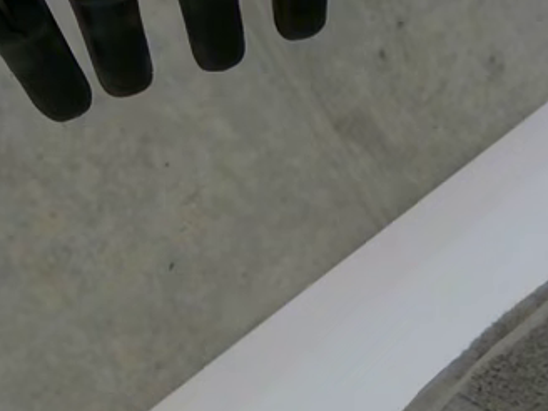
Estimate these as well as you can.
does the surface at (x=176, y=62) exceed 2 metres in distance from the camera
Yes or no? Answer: No.
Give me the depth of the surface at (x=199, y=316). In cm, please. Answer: 64.1 centimetres.
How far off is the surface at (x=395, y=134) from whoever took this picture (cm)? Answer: 70.1 centimetres.
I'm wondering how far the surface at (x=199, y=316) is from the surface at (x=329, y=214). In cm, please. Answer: 16.9 centimetres.
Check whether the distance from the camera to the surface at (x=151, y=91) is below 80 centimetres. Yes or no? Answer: Yes.
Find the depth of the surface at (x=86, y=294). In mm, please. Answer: 614 millimetres.
